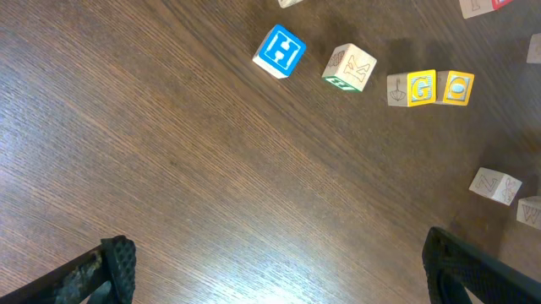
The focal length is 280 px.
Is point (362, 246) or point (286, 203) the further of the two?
point (362, 246)

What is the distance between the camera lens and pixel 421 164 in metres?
0.306

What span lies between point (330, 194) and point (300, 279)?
0.334 ft

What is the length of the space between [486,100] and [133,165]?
377 millimetres

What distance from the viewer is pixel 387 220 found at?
0.311 meters

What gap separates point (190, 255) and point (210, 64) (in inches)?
7.13

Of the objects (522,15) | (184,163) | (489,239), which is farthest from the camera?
(489,239)

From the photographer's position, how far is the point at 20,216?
22.7 centimetres

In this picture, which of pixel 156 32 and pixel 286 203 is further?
pixel 286 203

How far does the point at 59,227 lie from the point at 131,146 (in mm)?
95

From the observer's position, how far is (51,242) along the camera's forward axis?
0.776 ft

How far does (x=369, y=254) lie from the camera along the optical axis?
316 mm

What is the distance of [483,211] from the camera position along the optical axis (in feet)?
1.121

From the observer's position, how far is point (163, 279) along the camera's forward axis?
267 mm

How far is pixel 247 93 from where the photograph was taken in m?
0.247

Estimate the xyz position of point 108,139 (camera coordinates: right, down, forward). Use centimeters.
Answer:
(-13.7, -1.1, 23.0)

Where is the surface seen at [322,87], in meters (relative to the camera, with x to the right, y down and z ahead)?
(0.049, -0.062, 0.262)

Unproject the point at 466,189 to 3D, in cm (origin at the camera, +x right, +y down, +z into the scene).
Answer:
(23.6, 4.5, 32.8)

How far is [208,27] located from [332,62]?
111 mm

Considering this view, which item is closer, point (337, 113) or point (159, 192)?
point (159, 192)

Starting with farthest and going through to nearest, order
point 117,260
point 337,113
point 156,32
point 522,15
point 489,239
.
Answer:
point 489,239
point 522,15
point 337,113
point 156,32
point 117,260

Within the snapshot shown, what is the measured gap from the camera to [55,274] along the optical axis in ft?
0.214

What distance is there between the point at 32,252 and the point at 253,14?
28.0 centimetres
